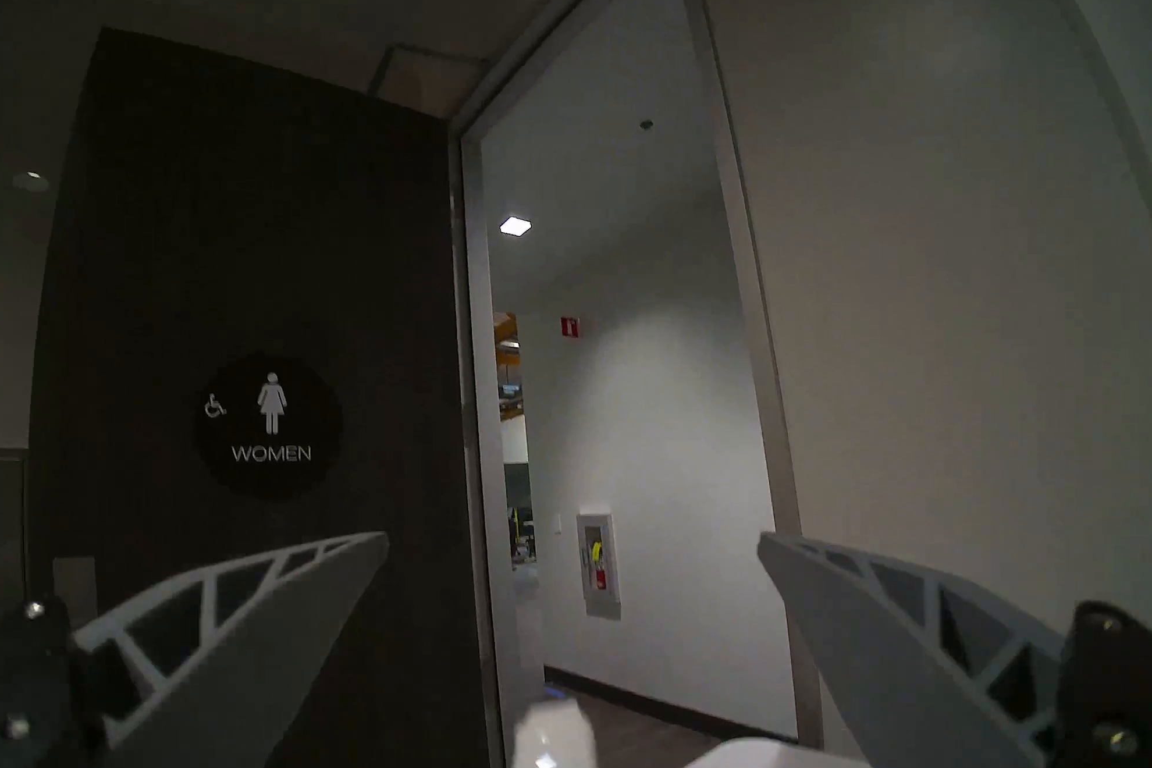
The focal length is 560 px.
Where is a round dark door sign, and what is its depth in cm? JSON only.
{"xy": [269, 419], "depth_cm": 113.7}
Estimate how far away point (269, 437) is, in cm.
113.3
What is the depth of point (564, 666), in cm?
384.5
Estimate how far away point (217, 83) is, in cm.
118.5
